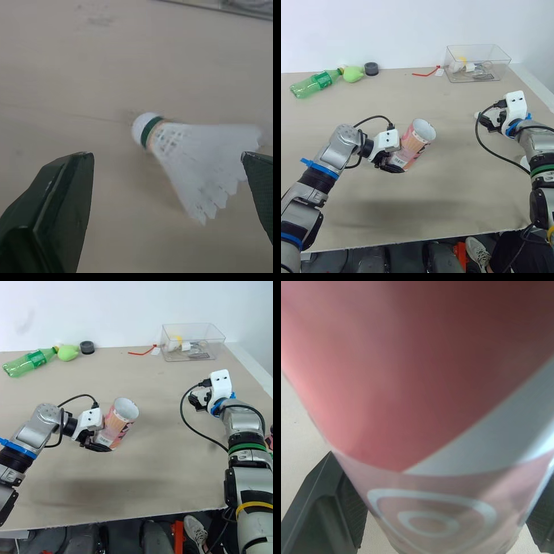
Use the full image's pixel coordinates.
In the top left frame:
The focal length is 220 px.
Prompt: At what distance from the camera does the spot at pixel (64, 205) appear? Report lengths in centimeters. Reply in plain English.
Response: Its depth is about 6.4 centimeters.

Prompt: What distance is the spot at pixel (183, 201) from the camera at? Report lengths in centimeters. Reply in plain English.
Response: 12.5 centimeters or so.

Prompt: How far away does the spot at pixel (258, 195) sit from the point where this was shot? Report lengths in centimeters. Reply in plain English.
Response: Roughly 8.6 centimeters.

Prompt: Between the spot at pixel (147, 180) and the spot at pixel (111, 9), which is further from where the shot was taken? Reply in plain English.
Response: The spot at pixel (111, 9) is farther.

